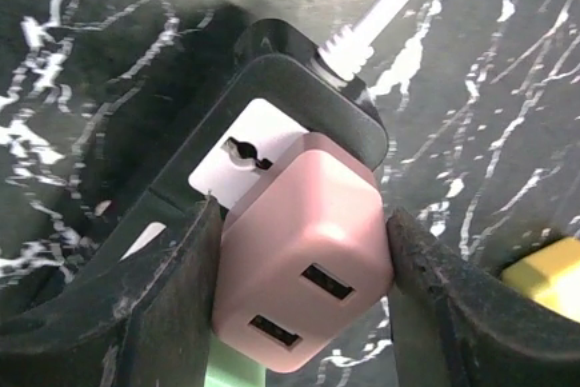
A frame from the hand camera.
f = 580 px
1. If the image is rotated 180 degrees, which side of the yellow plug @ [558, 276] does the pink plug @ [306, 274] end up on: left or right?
right
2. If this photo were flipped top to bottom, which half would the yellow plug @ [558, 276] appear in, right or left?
right
